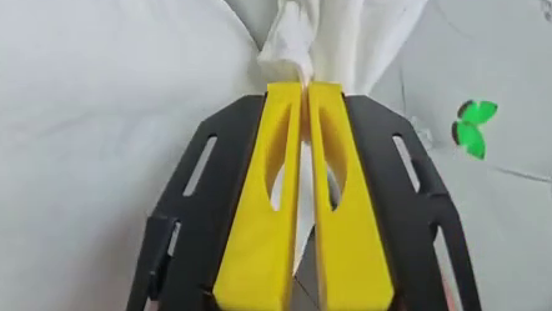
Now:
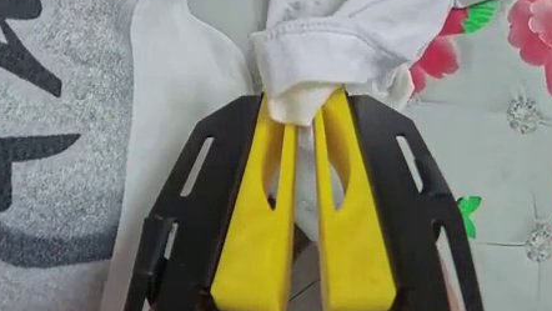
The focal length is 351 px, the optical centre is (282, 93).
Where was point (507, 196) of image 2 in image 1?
[534, 112]
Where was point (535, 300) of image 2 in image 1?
out of view
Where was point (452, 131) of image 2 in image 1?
[466, 14]
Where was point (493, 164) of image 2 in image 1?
[519, 63]
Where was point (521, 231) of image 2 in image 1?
[548, 162]
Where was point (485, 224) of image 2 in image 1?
[500, 143]
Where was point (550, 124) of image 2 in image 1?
out of view
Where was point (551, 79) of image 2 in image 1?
out of view
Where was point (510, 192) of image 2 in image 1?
[538, 106]
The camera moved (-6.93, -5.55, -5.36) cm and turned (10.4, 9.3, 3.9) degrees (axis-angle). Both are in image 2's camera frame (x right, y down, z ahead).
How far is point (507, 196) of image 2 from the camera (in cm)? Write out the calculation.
Same point in image 1: (534, 112)
Lens distortion: too large to triangulate
Depth ~ 28.2 cm
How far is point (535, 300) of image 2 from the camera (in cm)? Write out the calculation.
Same point in image 1: out of view, so can't triangulate
Depth ~ 25.6 cm
